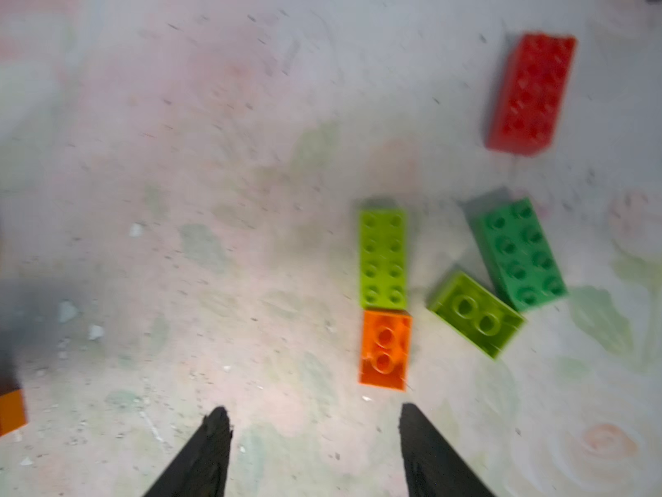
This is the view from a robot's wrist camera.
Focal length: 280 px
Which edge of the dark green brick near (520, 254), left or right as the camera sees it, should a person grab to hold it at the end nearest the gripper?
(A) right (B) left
(B) left
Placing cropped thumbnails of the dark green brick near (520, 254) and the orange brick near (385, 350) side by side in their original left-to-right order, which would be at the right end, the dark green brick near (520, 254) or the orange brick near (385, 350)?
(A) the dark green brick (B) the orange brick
(A) the dark green brick
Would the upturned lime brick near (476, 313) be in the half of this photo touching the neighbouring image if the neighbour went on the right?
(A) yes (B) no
(A) yes
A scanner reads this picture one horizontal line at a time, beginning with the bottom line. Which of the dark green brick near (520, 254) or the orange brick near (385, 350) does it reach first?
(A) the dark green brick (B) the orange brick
(B) the orange brick
